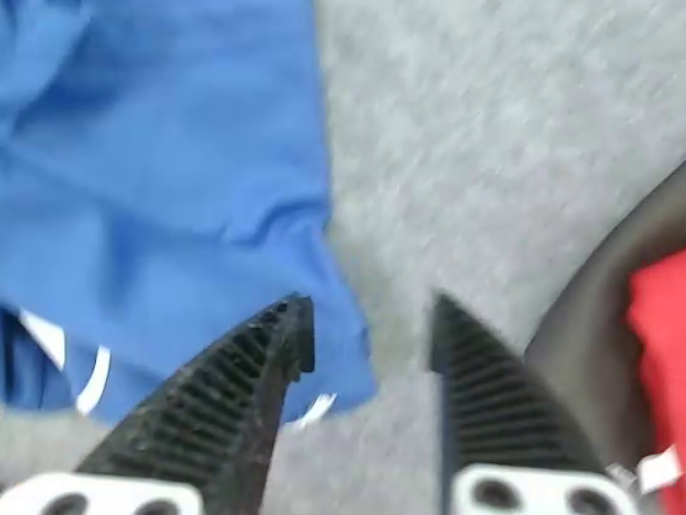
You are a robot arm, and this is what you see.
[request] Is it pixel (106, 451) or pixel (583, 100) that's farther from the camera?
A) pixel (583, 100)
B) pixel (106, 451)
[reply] A) pixel (583, 100)
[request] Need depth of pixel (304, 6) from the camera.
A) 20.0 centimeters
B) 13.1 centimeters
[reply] A) 20.0 centimeters
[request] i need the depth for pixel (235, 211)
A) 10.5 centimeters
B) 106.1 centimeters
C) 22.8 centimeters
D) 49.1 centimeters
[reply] C) 22.8 centimeters
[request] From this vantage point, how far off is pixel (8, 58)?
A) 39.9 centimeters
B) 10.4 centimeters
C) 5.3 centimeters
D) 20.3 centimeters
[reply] D) 20.3 centimeters
